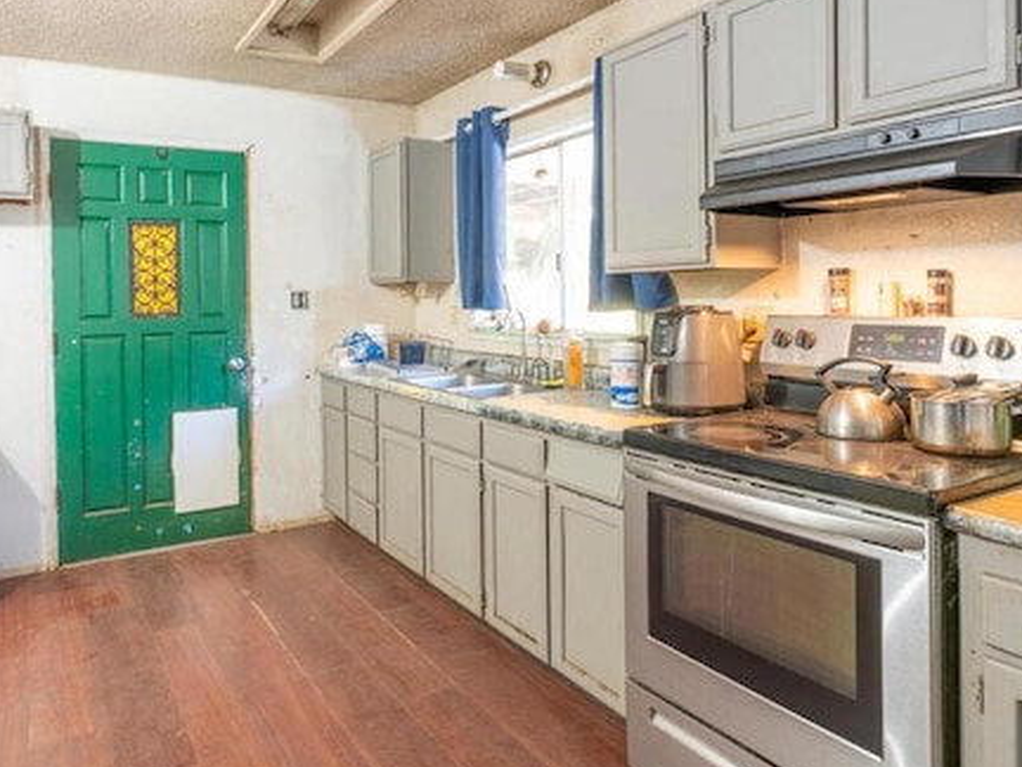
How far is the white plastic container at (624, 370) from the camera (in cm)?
255.1
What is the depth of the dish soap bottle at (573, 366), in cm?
316.8
